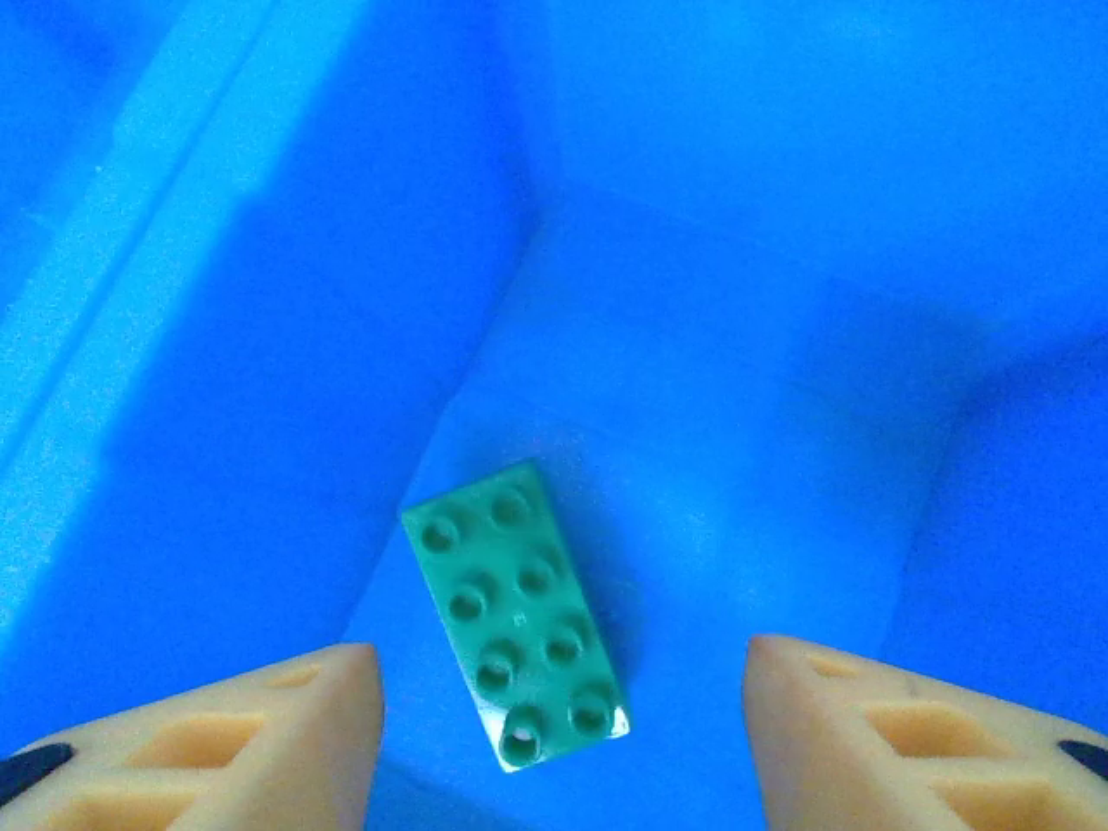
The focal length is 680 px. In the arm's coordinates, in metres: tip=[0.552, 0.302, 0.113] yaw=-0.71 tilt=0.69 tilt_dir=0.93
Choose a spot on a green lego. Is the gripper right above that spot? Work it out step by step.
Green lego: pixel (516, 615)
Going straight down, the gripper lands at: (579, 638)
Gap right in the picture ≈ -0.014 m
Gap up in the picture ≈ 0.005 m
Picture right, in the arm's axes = (cos(yaw), sin(yaw)) = (cos(-0.71), sin(-0.71)) = (0.758, -0.652)
Picture up, in the arm's axes = (-sin(yaw), cos(yaw)) = (0.652, 0.758)
Move = gap right · picture right + gap up · picture up = -0.014 · (0.758, -0.652) + 0.005 · (0.652, 0.758) = (-0.007, 0.013) m
Goal = tip + move = (0.552, 0.302) + (-0.007, 0.013) = (0.545, 0.315) m
Distance to move = √((-0.007)² + 0.013²) = 0.015 m
Lined up (within 0.02 m)? 0.015 < 0.02, so yes
